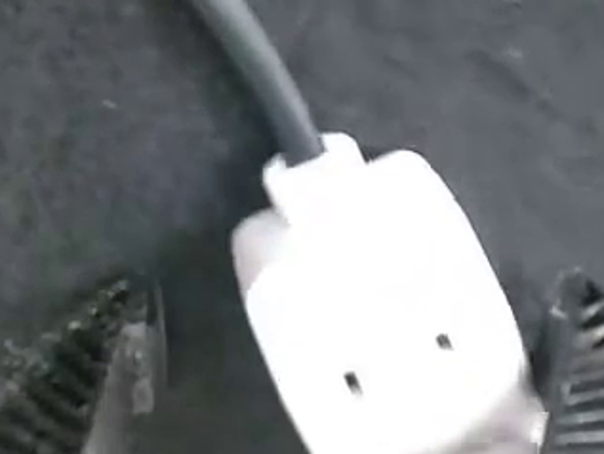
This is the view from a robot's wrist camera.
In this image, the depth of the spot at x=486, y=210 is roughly 4.8 inches.
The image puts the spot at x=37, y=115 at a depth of 4.0 inches.
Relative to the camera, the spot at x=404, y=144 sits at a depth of 4.5 inches.
